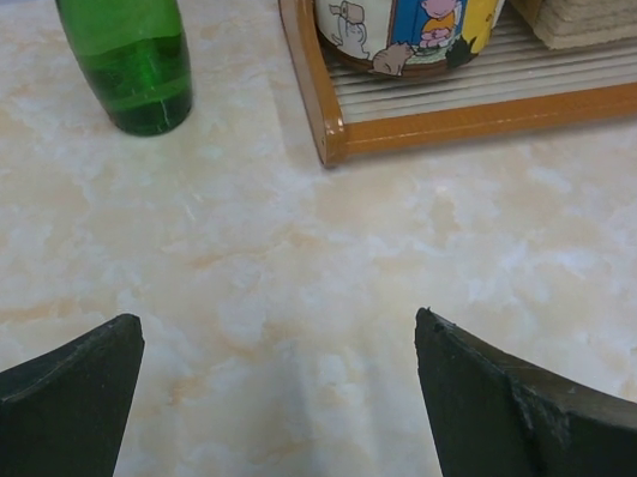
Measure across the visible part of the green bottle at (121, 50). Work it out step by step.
Real size: about 6.5 cm
Edges: (76, 62), (185, 35)
Size in the image = sqrt((185 - 76)^2 + (62 - 35)^2) = 112 px
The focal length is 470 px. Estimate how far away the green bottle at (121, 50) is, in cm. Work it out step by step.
Distance = focal length * real size / size in the image = 470 * 6.5 / 112 = 27.3 cm
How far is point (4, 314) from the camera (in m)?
0.26
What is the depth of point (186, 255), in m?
0.27
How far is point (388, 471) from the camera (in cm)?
20.2
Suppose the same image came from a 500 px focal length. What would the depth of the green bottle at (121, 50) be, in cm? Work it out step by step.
Distance = focal length * real size / size in the image = 500 * 6.5 / 112 = 29.0 cm
